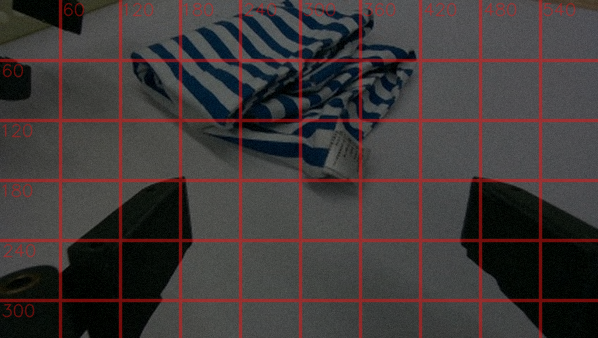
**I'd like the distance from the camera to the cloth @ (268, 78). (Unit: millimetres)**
186

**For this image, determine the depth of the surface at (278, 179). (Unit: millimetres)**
170

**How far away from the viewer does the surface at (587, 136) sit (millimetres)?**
176

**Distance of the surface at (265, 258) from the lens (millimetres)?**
140

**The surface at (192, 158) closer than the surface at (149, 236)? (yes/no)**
No

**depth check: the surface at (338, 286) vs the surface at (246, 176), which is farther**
surface at (246, 176)

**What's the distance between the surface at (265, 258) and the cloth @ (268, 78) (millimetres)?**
107

